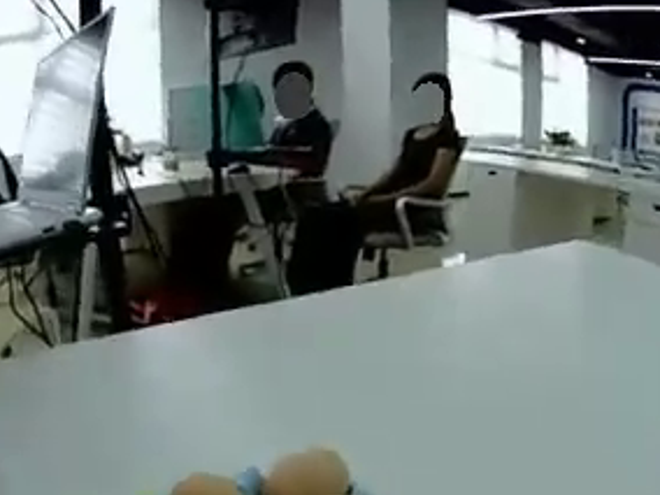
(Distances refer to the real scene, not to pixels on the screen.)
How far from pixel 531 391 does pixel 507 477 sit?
122mm

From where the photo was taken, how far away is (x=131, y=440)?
308 millimetres

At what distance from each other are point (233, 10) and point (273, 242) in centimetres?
103.7

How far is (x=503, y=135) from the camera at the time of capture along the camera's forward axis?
5971mm

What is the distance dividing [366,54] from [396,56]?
12.67 inches

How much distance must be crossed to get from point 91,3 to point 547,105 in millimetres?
6534

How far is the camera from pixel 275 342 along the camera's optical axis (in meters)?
0.48

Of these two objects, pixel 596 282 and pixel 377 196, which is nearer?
pixel 596 282

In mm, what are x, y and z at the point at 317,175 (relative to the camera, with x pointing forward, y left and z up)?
(2655, 66, 392)

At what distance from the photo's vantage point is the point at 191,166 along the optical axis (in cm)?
245.2

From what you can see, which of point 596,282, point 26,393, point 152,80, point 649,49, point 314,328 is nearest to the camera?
point 26,393

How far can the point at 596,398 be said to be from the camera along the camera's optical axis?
1.211 ft

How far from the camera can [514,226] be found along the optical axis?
3.03 m

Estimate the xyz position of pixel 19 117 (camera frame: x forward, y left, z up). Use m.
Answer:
(3.668, 2.728, 1.256)

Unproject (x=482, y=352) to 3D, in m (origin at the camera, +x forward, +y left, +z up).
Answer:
(0.460, -0.151, -0.100)

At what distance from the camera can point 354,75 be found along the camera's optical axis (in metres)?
4.44

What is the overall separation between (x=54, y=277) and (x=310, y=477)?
2245 millimetres

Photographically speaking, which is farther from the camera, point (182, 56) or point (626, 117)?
point (626, 117)

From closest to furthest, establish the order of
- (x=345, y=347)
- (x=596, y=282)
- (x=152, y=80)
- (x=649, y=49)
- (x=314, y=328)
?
(x=345, y=347), (x=314, y=328), (x=596, y=282), (x=152, y=80), (x=649, y=49)

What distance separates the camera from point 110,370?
0.41m

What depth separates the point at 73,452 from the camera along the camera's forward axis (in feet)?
0.94

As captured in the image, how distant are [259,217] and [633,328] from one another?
179.7 cm
